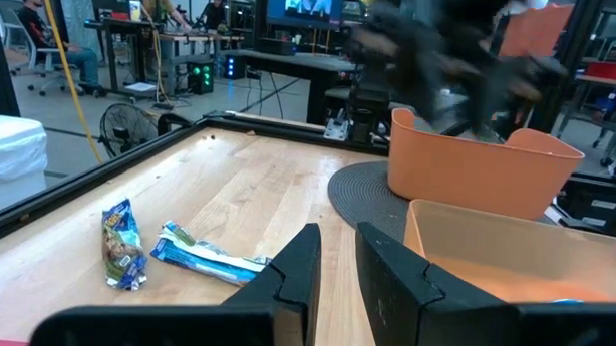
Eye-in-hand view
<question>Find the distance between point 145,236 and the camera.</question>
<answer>About 362 millimeters.</answer>
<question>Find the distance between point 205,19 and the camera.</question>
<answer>About 4286 millimeters.</answer>
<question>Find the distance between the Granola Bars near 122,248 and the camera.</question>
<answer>About 298 millimeters.</answer>
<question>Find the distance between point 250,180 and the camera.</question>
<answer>About 528 millimeters.</answer>
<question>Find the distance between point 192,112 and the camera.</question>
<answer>About 3419 millimeters.</answer>
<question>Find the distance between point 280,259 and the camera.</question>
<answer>About 78 millimeters.</answer>
